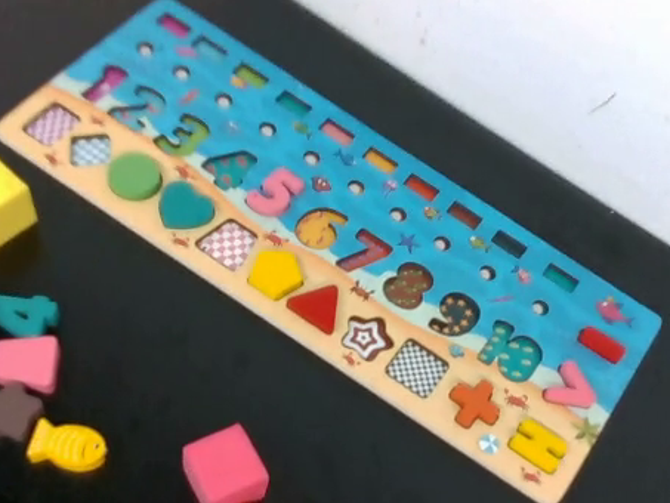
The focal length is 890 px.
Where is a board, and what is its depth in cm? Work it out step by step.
Pixel: (596, 329)
Edge pixels: (76, 61), (608, 415)
Span in the image = sqrt((608 - 76)**2 + (415 - 61)**2) = 639 px
Actual span ~ 46.2 cm
Distance = focal length * actual span / span in the image = 890 * 46.2 / 639 = 64.3 cm
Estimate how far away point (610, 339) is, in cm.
66.4
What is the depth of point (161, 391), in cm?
55.7
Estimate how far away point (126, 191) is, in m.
0.61
